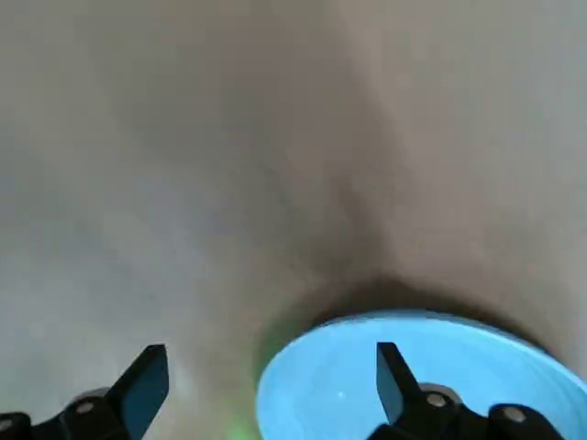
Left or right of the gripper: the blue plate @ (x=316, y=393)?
right
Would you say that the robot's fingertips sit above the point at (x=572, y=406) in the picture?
yes
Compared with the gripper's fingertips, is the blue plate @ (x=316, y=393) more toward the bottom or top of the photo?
bottom
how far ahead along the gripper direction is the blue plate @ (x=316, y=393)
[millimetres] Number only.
65
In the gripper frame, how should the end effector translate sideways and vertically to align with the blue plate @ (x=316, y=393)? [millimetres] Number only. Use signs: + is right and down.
(23, 64)
